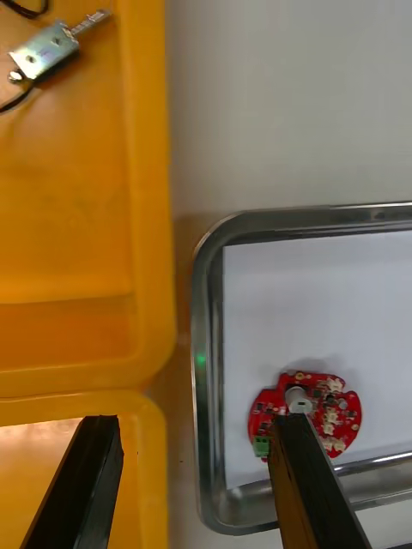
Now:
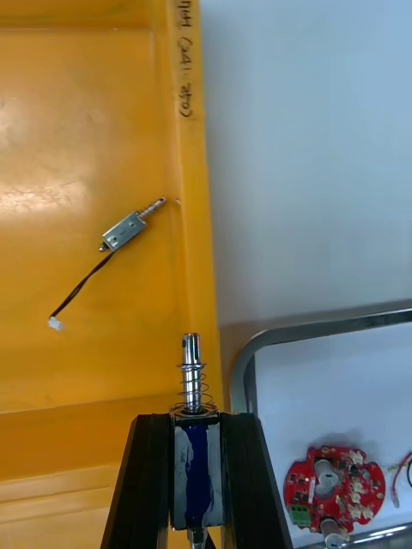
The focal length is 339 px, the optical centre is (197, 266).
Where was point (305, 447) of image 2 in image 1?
[276, 373]
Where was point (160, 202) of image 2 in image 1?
[101, 14]
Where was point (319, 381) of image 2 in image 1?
[300, 294]
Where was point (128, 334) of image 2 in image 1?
[58, 215]
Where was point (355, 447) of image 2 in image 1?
[334, 374]
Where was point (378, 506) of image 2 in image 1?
[352, 438]
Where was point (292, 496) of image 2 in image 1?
[257, 426]
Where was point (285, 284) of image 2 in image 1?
[267, 164]
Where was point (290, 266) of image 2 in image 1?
[276, 140]
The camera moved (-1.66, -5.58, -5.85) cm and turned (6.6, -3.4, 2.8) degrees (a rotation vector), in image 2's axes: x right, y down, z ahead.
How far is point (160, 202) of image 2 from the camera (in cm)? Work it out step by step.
In image 1: (101, 14)
Lens distortion: too large to triangulate
Estimated depth ≈ 23.7 cm
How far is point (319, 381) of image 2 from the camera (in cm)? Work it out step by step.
In image 1: (300, 294)
Lens distortion: small
Corrected for the turn = (300, 294) rotated by (-6.6, 3.4, -2.8) degrees = (327, 329)
Disparity in y = 329 - 381 = -52 px
Pixels from centre = 329 - 266 = 63 px
Depth = (focal length · move down - pixels from centre · move ahead) / disparity = (339 · (-5.58) - 63 · (-5.85)) / (-52) = (-1891.62 - (-368.55)) / (-52) = -1523.07 / (-52) = 29.3 cm
